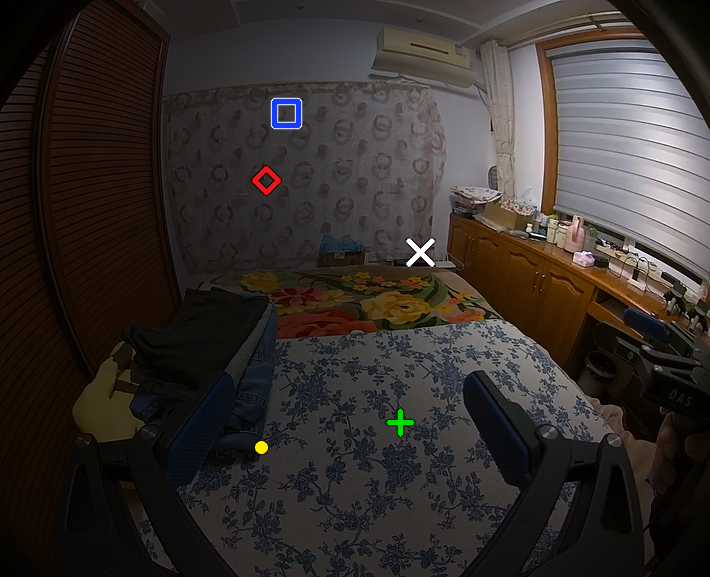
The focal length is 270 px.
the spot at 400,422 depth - 0.342 m.
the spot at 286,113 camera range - 1.704 m.
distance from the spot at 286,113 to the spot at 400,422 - 2.140 m.
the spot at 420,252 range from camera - 2.292 m.
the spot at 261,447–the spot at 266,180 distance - 2.007 m.
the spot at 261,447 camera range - 0.288 m.
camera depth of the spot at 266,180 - 1.901 m.
